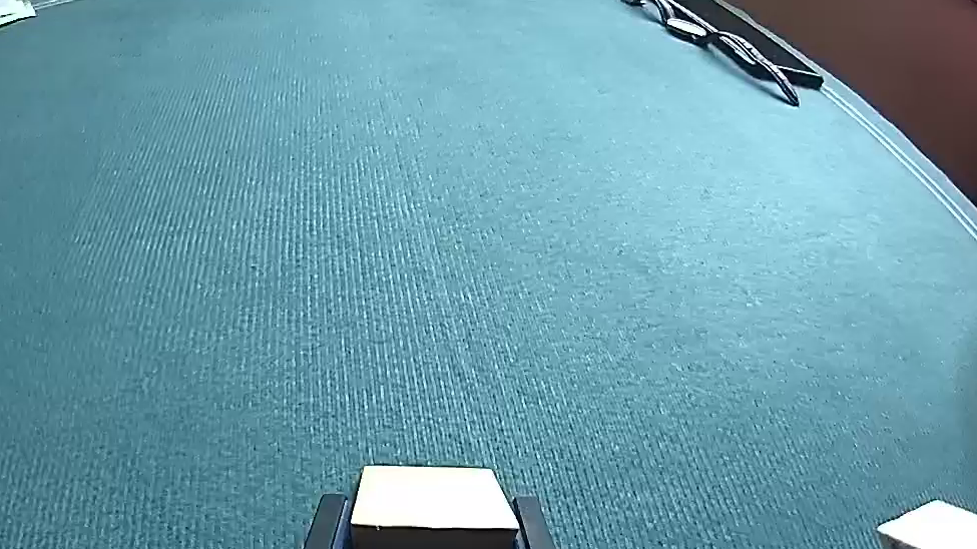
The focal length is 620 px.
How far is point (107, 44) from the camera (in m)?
0.31
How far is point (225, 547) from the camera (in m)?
0.12
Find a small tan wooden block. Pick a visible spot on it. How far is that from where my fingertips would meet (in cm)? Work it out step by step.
Where the fingertips would meet: at (422, 510), depth ≈ 13.1 cm
Small tan wooden block: at (434, 540), depth ≈ 10.8 cm
Ahead = object depth - fingertip depth = 10.8 - 13.1 = -2.3 cm
Right of the fingertips ≈ 0.2 cm
Down from the fingertips ≈ 0.0 cm
Total distance = sqrt(ahead^2 + right^2 + down^2) = sqrt((-2.3)^2 + 0.2^2 + 0.0^2) = 2.3 cm
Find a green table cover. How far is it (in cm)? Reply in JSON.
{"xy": [323, 225], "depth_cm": 19.7}
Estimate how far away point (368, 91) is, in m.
0.27
